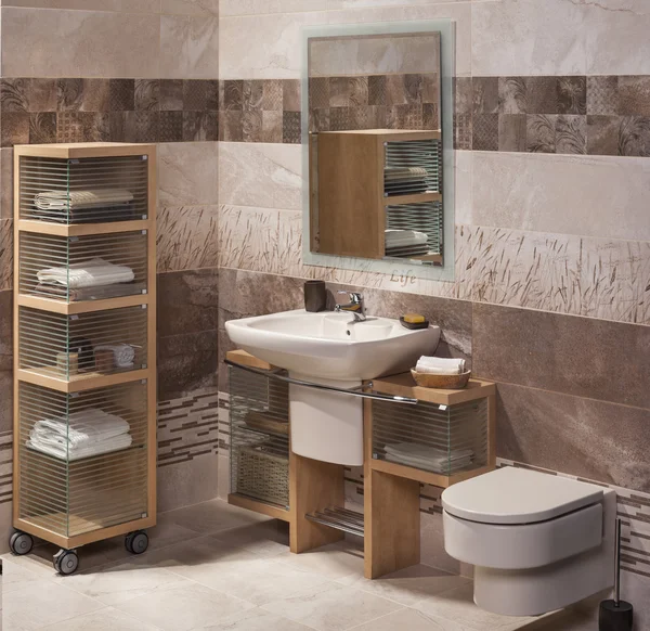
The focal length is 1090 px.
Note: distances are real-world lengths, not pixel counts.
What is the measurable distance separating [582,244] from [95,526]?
2156 millimetres

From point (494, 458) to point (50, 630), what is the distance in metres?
1.67

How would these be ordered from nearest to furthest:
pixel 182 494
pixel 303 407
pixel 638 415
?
pixel 638 415, pixel 303 407, pixel 182 494

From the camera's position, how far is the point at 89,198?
4.07m

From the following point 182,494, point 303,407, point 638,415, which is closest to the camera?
point 638,415

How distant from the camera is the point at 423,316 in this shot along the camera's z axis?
416cm

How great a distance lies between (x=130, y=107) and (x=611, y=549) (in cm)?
261

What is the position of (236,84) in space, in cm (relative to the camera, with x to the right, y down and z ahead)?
(-39, -103, 484)

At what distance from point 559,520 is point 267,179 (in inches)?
81.2

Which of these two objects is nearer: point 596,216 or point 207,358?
point 596,216

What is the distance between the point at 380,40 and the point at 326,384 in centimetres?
133

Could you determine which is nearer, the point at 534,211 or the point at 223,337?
the point at 534,211

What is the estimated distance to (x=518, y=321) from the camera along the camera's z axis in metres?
3.88

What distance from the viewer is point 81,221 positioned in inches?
162

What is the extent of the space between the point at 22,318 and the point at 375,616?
177 centimetres

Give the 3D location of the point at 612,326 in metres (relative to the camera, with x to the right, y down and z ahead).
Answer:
(0.95, 0.04, 3.60)

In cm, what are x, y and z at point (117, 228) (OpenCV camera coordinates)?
(-79, -33, 418)

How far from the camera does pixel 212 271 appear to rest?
5.00m

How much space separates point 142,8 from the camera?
4.58 meters

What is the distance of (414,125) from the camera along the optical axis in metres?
4.07

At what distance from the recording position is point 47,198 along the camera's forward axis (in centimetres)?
412

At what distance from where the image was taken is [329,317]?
4379 mm

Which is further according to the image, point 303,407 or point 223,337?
point 223,337
